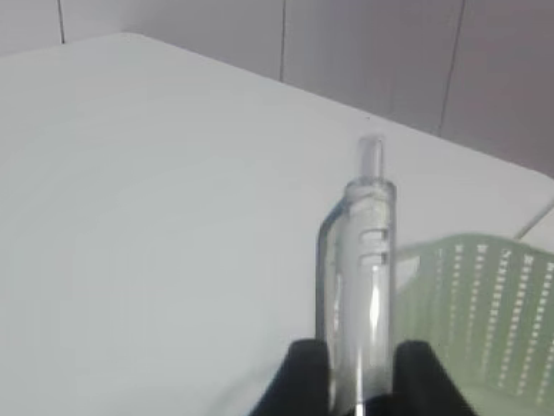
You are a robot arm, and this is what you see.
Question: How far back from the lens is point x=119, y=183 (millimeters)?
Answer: 581

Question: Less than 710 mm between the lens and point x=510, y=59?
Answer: no

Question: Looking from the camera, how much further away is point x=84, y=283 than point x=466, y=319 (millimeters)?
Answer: 93

